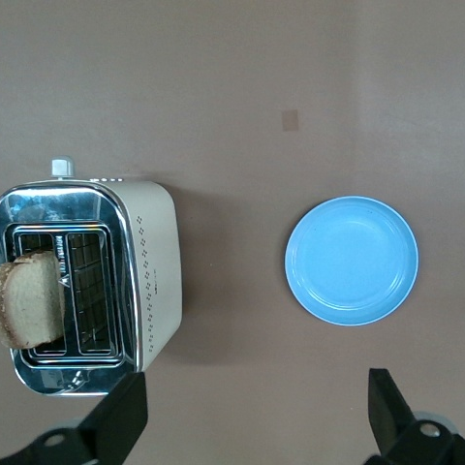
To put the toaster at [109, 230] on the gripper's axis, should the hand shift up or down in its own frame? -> up
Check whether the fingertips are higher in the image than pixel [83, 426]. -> Yes.
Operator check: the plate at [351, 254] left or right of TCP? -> right
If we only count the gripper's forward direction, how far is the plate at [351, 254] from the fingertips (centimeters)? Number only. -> 41.1
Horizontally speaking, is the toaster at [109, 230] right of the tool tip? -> No.
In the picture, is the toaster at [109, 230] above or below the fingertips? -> Above.
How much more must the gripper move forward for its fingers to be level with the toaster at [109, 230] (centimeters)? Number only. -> 24.0
